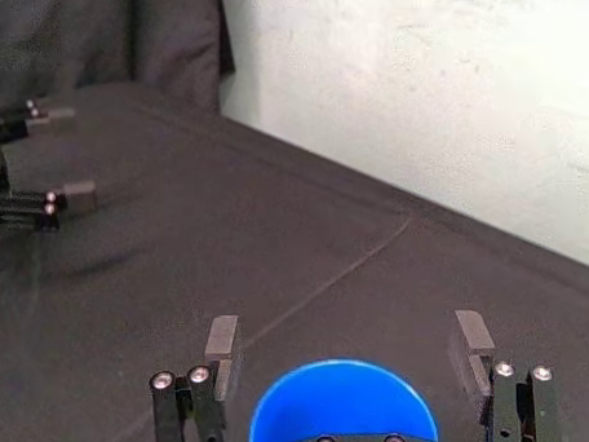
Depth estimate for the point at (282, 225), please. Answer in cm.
roughly 45.1 centimeters

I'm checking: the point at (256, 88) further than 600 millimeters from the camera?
yep

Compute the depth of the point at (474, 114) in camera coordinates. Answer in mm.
roughly 698 millimeters

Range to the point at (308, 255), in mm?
roughly 412 millimeters

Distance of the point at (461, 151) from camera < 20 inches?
nope

